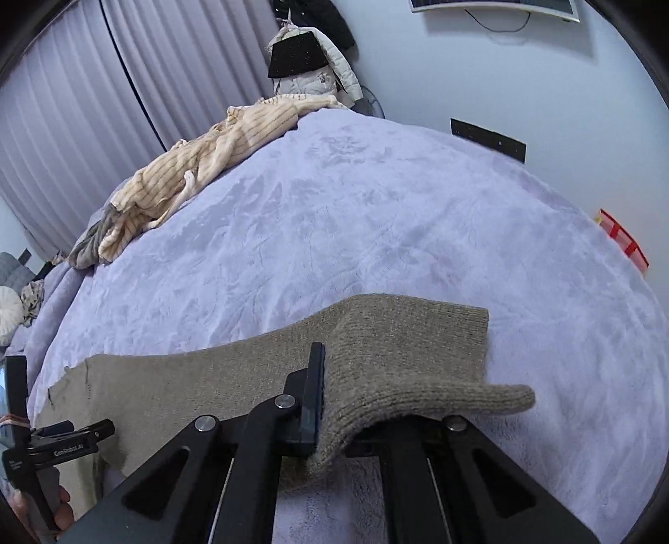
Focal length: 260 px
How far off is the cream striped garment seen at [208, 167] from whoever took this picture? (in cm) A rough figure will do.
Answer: ~48 centimetres
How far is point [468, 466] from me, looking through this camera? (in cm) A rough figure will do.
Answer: ~5 centimetres
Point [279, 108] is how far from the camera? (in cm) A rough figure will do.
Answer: ~51 centimetres
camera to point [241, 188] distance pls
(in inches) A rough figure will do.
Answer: ~15 inches
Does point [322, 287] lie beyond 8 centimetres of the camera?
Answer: Yes
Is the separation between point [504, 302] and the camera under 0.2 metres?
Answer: Yes
